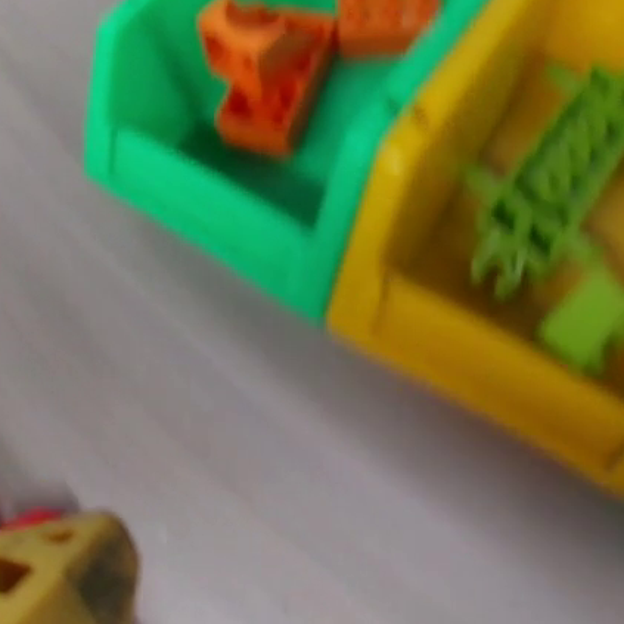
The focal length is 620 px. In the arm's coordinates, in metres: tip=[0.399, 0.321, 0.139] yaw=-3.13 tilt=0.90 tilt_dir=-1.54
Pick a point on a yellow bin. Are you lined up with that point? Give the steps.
Yellow bin: pixel (580, 422)
Going straight down, the gripper lands at: (413, 531)
Gap right in the picture ≈ 0.051 m
Gap up in the picture ≈ 0.033 m
Picture right, in the arm's axes = (cos(yaw), sin(yaw)) = (cos(-3.13), sin(-3.13)) = (-1.000, -0.012)
Picture up, in the arm's axes = (-sin(yaw), cos(yaw)) = (0.012, -1.000)
Move = gap right × picture right + gap up × picture up = 0.051 × (-1.000, -0.012) + 0.033 × (0.012, -1.000) = (-0.051, -0.034) m
New position = tip + move = (0.399, 0.321) + (-0.051, -0.034) = (0.348, 0.287) m
Distance to move = √((-0.051)² + (-0.034)²) = 0.061 m
Lined up (within 0.02 m)? 0.061 ≥ 0.02, so no
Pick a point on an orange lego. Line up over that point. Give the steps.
Orange lego: pixel (384, 16)
Going straight down, the gripper lands at: (413, 531)
Gap right in the picture ≈ -0.011 m
Gap up in the picture ≈ 0.210 m
Picture right, in the arm's axes = (cos(yaw), sin(yaw)) = (cos(-3.13), sin(-3.13)) = (-1.000, -0.012)
Picture up, in the arm's axes = (-sin(yaw), cos(yaw)) = (0.012, -1.000)
Move = gap right × picture right + gap up × picture up = -0.011 × (-1.000, -0.012) + 0.210 × (0.012, -1.000) = (0.014, -0.210) m
New position = tip + move = (0.399, 0.321) + (0.014, -0.210) = (0.413, 0.111) m
Distance to move = √(0.014² + (-0.210)²) = 0.210 m
Lined up before the move (within 0.02 m)? 0.210 ≥ 0.02, so no
